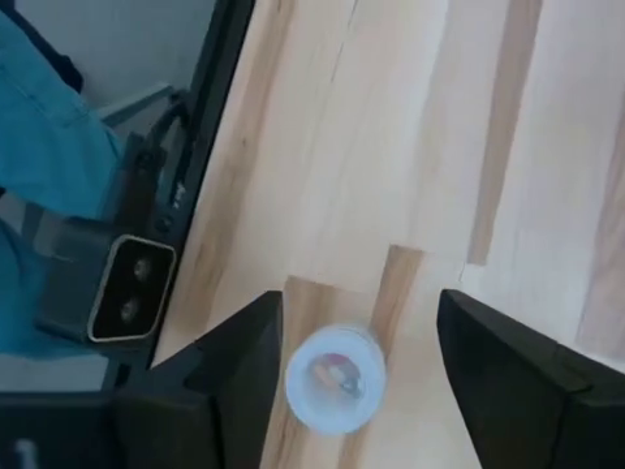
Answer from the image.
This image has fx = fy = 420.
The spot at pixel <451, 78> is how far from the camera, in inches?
Looks like 8.0 in.
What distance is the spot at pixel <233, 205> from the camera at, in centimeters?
21.1 cm from the camera.
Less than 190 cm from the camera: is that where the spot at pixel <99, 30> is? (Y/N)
Y
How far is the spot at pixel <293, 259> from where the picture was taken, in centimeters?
Roughly 20.2 cm.
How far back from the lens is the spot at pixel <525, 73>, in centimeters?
The spot at pixel <525, 73> sits about 19.7 cm away.
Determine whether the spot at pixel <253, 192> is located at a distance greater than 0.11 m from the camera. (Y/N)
Y
